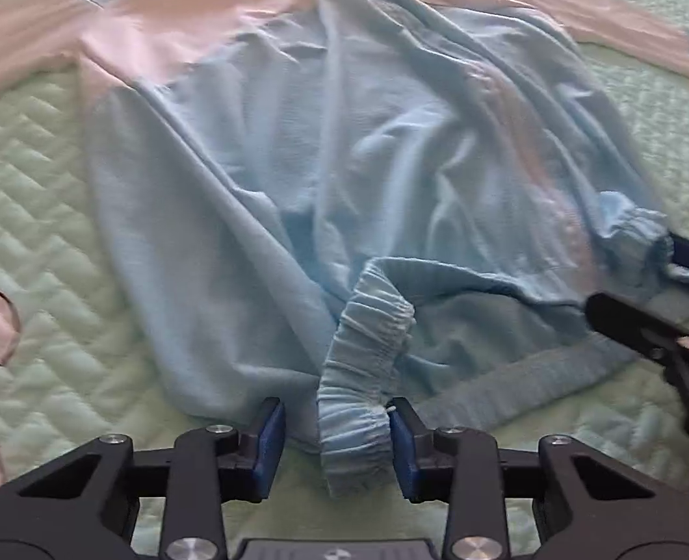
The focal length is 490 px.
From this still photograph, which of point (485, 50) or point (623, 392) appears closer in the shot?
point (623, 392)

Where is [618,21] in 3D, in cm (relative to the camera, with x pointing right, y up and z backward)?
(30.0, 28.6, -41.8)

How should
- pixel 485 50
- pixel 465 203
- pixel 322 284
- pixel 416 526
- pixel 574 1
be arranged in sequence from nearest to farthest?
pixel 416 526, pixel 322 284, pixel 465 203, pixel 485 50, pixel 574 1

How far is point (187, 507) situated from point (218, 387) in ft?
0.32

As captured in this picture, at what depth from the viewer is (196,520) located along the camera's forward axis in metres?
0.07

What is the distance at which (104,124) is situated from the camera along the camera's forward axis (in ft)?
0.74

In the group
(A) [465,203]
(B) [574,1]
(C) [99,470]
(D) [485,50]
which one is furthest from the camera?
(B) [574,1]

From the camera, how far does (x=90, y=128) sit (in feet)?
0.75

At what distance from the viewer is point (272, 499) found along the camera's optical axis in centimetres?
15.6

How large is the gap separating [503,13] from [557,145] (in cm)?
16.3

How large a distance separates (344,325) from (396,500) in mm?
66

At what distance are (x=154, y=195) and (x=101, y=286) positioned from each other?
0.05m

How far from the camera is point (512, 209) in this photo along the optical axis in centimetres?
22.7

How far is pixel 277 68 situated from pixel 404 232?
134 millimetres

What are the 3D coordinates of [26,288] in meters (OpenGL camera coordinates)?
(-0.141, -0.003, -0.185)

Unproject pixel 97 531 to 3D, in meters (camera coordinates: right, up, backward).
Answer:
(-0.037, -0.037, -0.059)

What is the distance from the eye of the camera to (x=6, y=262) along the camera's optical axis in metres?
0.19

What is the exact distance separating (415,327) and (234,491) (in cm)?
11.1

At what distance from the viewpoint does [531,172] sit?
244mm

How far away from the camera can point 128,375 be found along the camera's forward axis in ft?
0.56

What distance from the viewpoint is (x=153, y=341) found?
17.4cm

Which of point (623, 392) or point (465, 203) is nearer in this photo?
point (623, 392)

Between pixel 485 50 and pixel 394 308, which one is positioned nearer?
pixel 394 308
